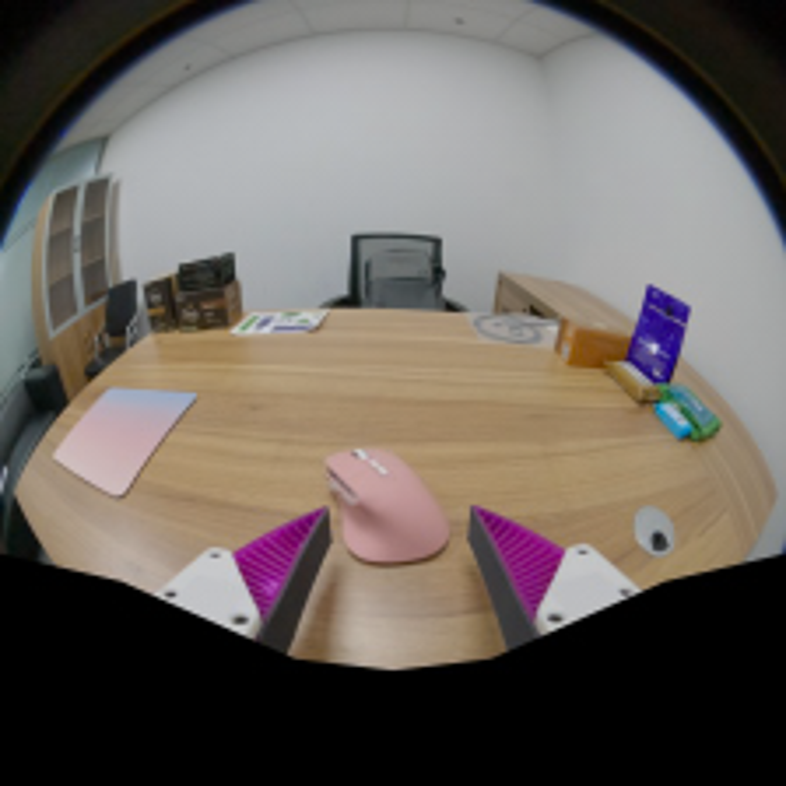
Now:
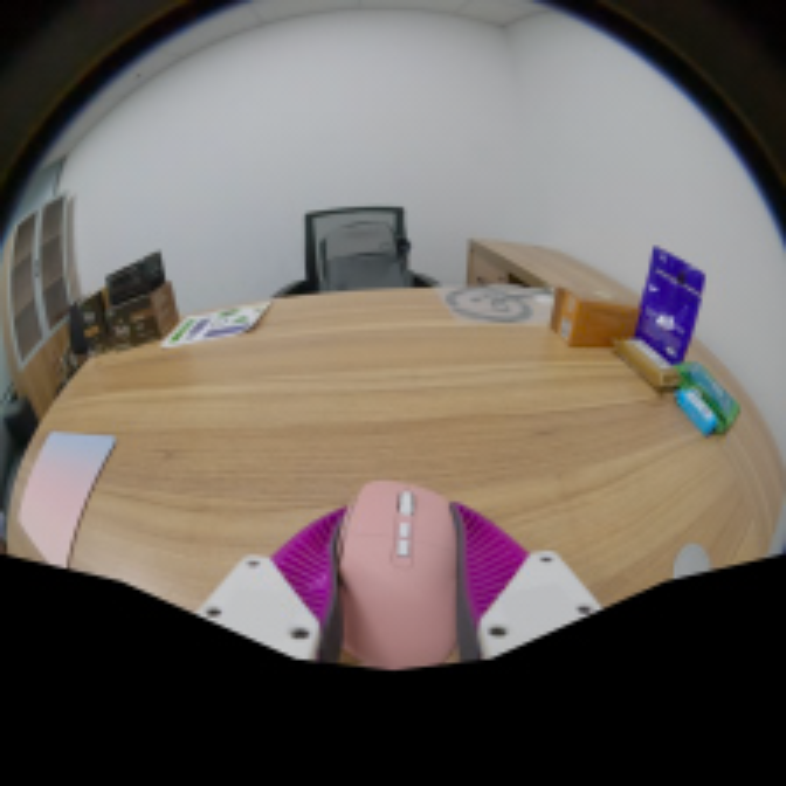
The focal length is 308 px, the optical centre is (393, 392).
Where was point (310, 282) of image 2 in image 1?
[352, 297]
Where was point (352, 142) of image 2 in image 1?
[398, 170]
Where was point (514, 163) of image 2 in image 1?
[545, 200]
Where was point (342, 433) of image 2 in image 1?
[393, 403]
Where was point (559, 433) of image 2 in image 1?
[547, 418]
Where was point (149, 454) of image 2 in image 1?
[234, 406]
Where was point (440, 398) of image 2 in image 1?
[463, 388]
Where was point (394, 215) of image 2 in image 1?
[433, 245]
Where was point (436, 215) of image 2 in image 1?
[471, 247]
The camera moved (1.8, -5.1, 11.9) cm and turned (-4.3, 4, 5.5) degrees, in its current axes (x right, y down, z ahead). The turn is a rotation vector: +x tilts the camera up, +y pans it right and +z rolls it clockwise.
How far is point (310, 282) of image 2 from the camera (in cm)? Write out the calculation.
In image 1: (352, 297)
Lens distortion: too large to triangulate
Estimated depth ~ 118.5 cm
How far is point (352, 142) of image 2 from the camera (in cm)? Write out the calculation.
In image 1: (398, 170)
Lens distortion: too large to triangulate
Estimated depth ~ 119.2 cm
